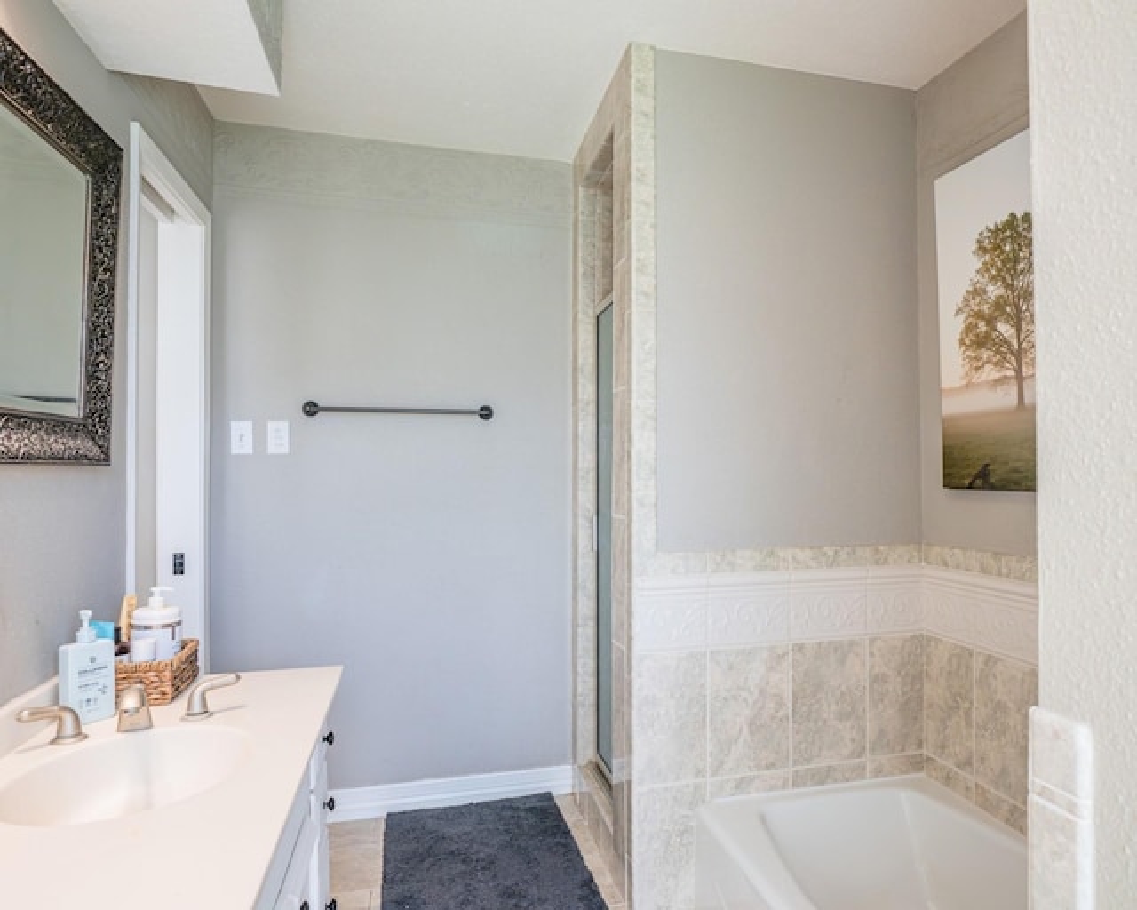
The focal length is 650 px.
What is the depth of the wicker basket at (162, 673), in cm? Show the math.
Edge pixels: (115, 688), (199, 666)
Physical size ~ 18.0 cm
Size in the image = sqrt((199 - 115)**2 + (688 - 666)**2) = 87 px
Distance = focal length * physical size / size in the image = 650 * 18.0 / 87 = 134.5 cm
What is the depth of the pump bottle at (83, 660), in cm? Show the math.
Edge pixels: (87, 609), (86, 725)
Physical size ~ 22.4 cm
Size in the image = sqrt((87 - 86)**2 + (725 - 609)**2) = 116 px
Distance = focal length * physical size / size in the image = 650 * 22.4 / 116 = 125.5 cm
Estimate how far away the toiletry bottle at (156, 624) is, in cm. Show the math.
Edge pixels: (157, 585), (157, 661)
Physical size ~ 16.3 cm
Size in the image = 661 - 585 = 76 px
Distance = focal length * physical size / size in the image = 650 * 16.3 / 76 = 139.4 cm
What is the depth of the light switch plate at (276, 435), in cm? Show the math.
Edge pixels: (278, 420), (278, 454)
Physical size ~ 12.1 cm
Size in the image = 454 - 420 = 34 px
Distance = focal length * physical size / size in the image = 650 * 12.1 / 34 = 231.3 cm
